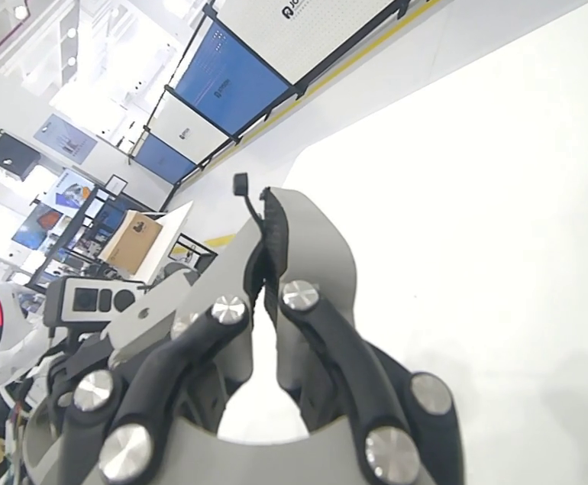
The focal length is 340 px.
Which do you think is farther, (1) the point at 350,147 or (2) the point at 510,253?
(1) the point at 350,147

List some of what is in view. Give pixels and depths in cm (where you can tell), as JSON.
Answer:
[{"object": "black zip tie", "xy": [243, 187]}, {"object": "desk", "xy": [541, 216], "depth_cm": 25.4}]

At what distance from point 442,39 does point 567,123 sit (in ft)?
6.125

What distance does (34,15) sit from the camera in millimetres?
4130

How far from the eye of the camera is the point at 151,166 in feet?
15.893

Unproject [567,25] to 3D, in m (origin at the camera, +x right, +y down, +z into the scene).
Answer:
(0.263, -0.210, 0.311)

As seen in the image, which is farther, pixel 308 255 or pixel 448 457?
pixel 308 255

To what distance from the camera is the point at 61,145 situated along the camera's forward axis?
13.074ft

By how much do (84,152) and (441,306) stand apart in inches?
194.25

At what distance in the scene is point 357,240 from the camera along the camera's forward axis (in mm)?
413

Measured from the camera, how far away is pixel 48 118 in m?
3.792

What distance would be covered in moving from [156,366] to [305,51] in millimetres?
2942

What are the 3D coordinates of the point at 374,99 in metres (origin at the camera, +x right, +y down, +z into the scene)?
(0.492, -0.883, 2.006)

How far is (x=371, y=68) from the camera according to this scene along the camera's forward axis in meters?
2.229

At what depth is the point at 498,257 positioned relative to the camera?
0.267 m

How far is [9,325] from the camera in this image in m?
1.170

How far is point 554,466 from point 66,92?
6.147 metres

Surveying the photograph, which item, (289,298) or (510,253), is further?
(510,253)
